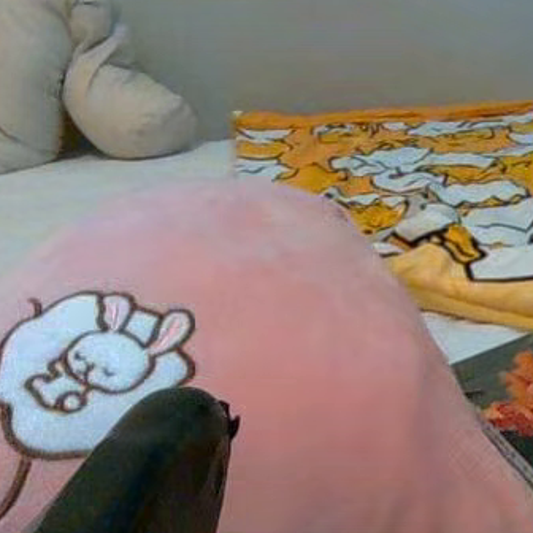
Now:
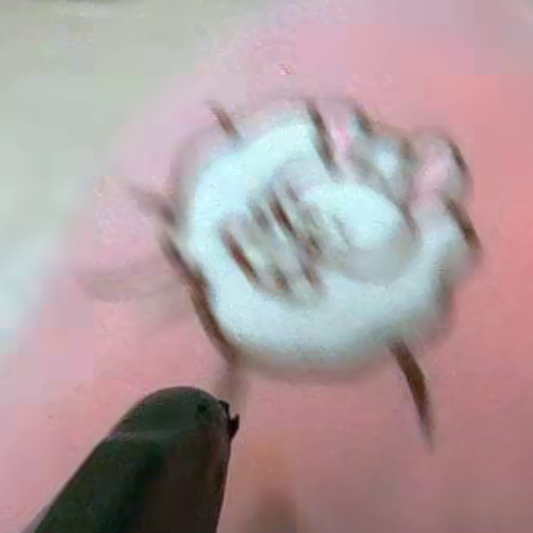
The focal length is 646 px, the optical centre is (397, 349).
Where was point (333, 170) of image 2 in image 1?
[105, 330]
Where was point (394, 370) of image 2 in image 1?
hidden
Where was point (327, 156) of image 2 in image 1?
[102, 321]
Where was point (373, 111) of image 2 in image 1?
[137, 291]
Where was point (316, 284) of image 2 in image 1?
[84, 404]
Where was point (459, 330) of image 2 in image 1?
hidden
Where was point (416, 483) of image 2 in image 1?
hidden
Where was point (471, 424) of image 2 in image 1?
hidden
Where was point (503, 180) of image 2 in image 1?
[220, 329]
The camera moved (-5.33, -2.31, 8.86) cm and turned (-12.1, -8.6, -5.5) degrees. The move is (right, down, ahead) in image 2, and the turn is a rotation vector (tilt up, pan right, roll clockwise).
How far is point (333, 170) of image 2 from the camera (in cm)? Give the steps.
Match in image 1: (105, 330)
Lens distortion: small
Corrected for the turn = (105, 330) rotated by (12.1, 8.6, 5.5) degrees = (217, 172)
Parallax in x = 217 − 333 = -116 px
Pixels from centre = 217 − 397 = -180 px
Depth = (focal length × move right − pixels from centre × move ahead) / parallax = (646 × (-5.33) − (-180) × 8.86) / (-116) = (-3443.18 − (-1594.8)) / (-116) = -1848.38 / (-116) = 15.9 cm
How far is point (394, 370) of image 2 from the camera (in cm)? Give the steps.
Match in image 1: hidden, so can't triangulate
Estimated depth ≈ 13.3 cm
